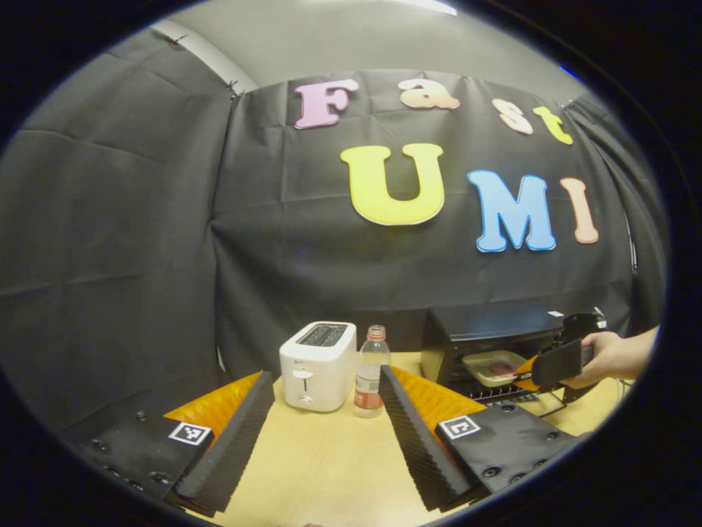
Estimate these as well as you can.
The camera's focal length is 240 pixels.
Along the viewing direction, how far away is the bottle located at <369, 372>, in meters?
Approximately 0.380 m
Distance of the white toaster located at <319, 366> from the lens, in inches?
Approximately 15.2 in
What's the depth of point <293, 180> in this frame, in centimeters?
Approximately 78.6 cm
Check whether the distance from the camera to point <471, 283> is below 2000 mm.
Yep
